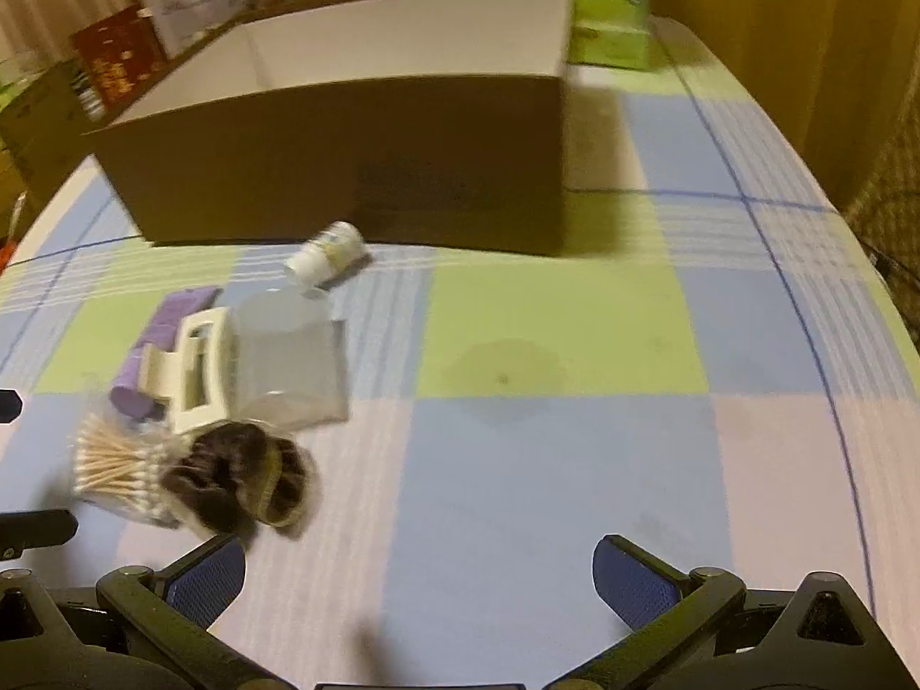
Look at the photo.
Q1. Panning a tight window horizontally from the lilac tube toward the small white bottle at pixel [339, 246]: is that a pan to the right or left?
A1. Right

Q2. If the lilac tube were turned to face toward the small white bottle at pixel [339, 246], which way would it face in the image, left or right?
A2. Right

